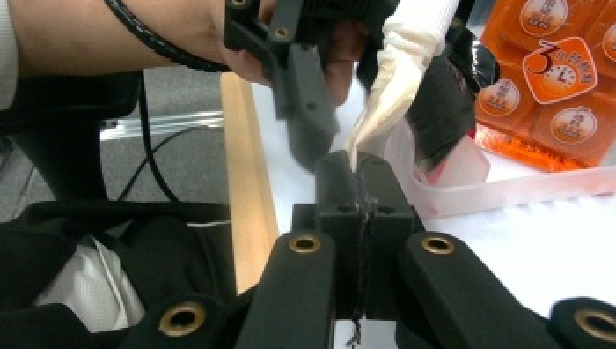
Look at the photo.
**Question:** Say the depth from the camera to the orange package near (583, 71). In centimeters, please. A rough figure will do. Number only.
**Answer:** 33

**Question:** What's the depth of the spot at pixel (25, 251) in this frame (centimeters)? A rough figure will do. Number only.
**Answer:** 28

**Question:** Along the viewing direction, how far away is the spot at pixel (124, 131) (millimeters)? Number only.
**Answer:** 1421

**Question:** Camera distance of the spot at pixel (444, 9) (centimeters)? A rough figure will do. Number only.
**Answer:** 9

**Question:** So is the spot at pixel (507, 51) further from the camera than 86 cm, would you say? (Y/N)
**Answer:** N.

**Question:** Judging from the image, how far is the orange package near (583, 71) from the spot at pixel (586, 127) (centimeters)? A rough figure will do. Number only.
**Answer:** 5

